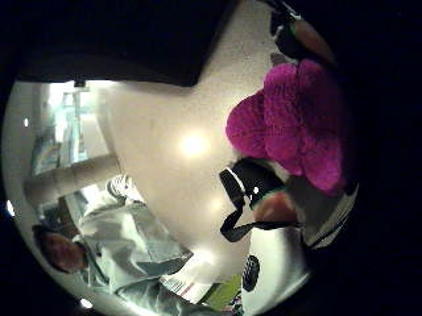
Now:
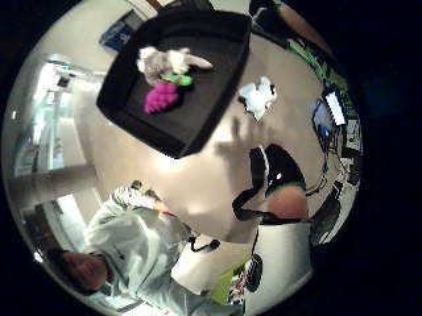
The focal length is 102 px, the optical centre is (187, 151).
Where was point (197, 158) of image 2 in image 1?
[188, 110]
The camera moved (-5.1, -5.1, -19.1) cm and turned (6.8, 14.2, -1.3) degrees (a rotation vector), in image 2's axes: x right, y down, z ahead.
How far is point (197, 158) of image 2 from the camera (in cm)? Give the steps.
In image 1: (188, 110)
Lens distortion: small
Corrected for the turn = (188, 110) rotated by (-6.8, -14.2, 1.3) degrees = (163, 122)
Disparity in y = 122 - 158 = -36 px
Pixels from centre = 122 - 151 = -29 px
Depth = (focal length * move down - pixels from centre * move ahead) / disparity = (102 * (-5.1) - (-29) * (-19.1)) / (-36) = (-520.2 - 553.9) / (-36) = -1074.1 / (-36) = 29.8 cm
